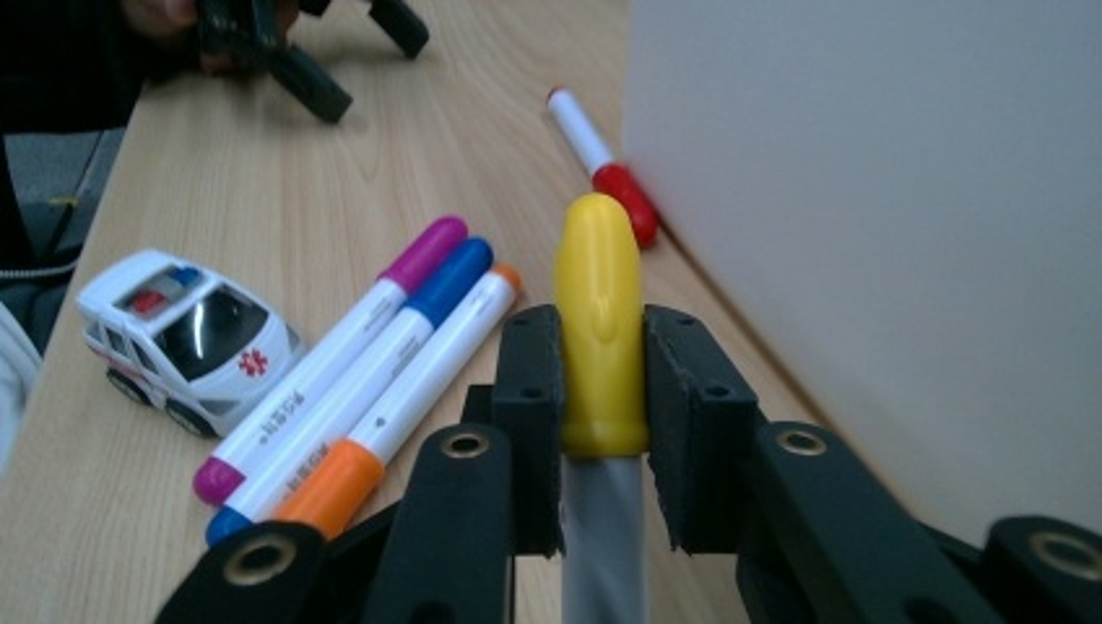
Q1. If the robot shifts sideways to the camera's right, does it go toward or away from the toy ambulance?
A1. away from

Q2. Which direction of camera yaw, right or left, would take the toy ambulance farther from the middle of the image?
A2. right

